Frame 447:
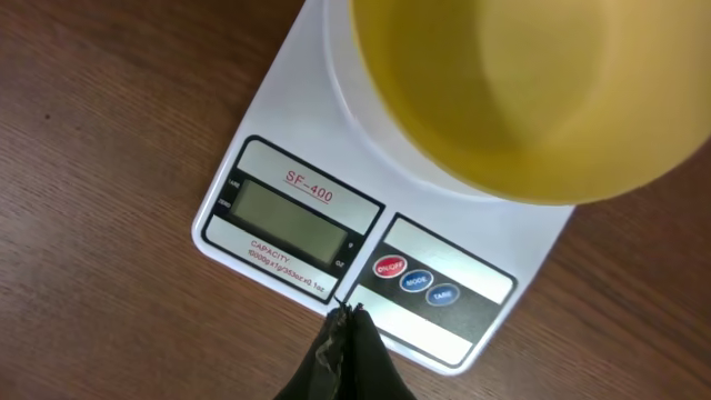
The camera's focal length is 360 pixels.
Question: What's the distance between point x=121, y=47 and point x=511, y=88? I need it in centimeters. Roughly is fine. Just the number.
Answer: 18

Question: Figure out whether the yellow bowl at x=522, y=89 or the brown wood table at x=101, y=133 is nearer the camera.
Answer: yellow bowl

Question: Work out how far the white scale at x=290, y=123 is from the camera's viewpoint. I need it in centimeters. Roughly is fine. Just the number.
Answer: 16

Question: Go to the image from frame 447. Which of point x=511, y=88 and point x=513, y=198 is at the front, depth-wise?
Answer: point x=513, y=198

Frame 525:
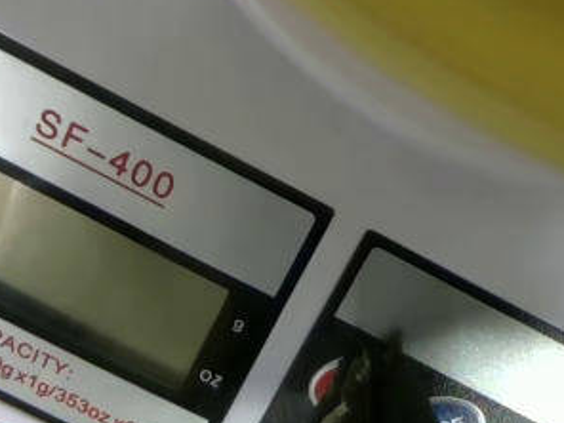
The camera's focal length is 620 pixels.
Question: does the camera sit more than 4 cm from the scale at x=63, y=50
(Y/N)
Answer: Y

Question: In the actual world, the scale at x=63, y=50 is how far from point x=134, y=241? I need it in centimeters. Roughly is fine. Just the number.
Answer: 3

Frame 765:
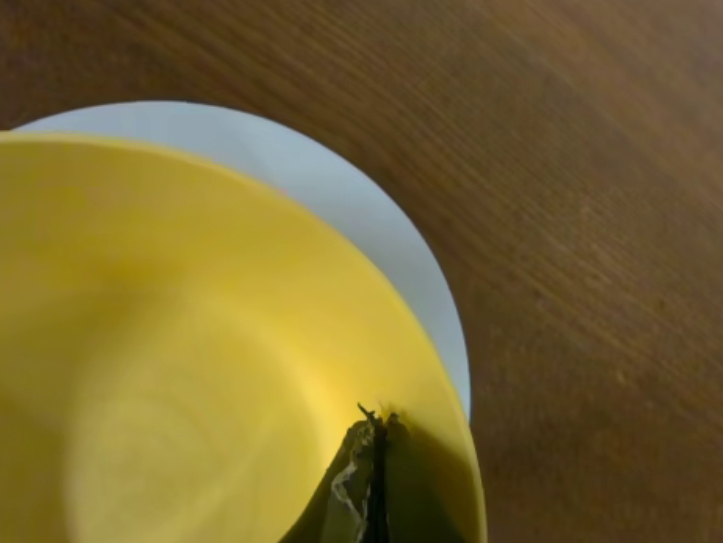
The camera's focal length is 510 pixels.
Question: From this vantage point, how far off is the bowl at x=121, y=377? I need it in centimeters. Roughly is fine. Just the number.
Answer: 11

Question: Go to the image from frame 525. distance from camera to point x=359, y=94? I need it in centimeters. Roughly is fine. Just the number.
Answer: 9

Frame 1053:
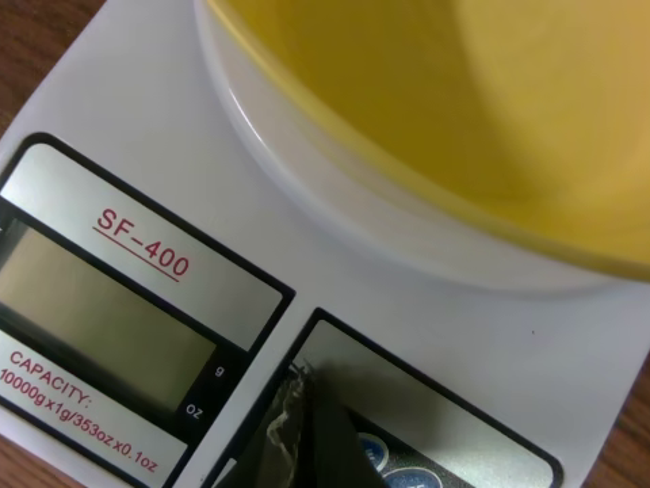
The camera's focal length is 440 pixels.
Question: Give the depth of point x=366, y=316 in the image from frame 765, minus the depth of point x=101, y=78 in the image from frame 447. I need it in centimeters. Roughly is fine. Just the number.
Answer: -7

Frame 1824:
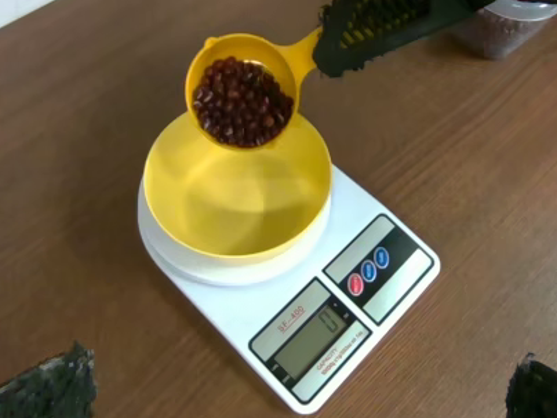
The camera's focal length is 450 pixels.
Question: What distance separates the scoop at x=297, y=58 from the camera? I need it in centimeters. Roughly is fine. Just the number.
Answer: 25

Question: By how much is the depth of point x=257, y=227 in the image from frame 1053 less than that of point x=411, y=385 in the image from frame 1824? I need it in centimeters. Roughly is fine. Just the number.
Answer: 20

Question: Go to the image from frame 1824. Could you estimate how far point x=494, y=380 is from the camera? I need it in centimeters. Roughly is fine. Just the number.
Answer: 30

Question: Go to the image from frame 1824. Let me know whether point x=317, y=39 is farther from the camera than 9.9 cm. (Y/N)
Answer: Y

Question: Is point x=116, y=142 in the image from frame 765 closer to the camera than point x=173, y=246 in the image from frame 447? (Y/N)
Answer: Y

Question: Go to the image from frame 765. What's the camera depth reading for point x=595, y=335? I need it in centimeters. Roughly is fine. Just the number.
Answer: 20

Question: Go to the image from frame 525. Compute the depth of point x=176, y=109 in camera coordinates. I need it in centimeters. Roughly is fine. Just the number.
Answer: 9

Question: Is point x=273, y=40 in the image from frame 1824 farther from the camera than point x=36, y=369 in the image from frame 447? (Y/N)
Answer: Y

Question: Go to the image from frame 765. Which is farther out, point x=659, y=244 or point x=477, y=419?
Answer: point x=659, y=244

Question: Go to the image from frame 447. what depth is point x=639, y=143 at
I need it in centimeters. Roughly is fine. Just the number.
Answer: 11

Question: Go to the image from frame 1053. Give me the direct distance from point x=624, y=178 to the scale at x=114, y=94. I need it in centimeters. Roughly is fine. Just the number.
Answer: 11

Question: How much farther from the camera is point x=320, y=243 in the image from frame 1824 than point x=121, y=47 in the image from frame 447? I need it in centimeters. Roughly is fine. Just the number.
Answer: 16

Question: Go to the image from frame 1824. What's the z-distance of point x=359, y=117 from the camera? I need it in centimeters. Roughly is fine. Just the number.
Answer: 41

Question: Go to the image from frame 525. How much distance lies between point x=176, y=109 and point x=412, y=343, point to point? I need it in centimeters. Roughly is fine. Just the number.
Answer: 5

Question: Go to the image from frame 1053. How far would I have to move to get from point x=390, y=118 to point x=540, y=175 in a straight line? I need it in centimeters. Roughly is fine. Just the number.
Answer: 3

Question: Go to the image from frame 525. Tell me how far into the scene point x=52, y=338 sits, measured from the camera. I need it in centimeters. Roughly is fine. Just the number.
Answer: 11

